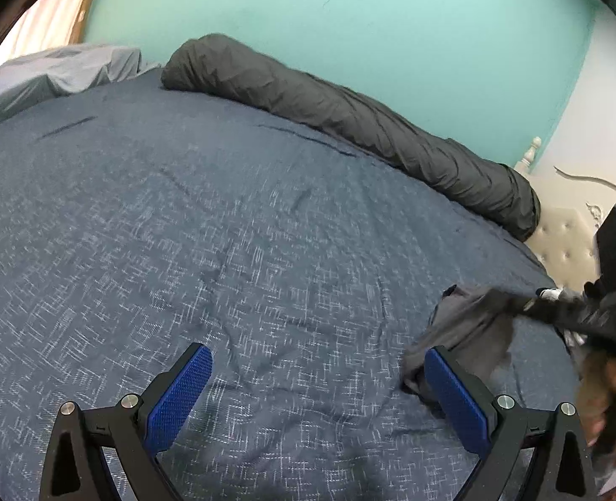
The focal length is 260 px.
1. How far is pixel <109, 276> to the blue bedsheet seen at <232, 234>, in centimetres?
around 14.7 centimetres
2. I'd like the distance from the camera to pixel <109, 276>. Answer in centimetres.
around 18.6 centimetres
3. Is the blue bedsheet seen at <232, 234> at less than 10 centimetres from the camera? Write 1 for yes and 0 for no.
0
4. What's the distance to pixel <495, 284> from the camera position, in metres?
around 0.518 metres
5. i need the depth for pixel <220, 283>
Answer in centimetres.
around 23.8 centimetres
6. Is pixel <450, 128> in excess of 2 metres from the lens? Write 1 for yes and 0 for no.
0
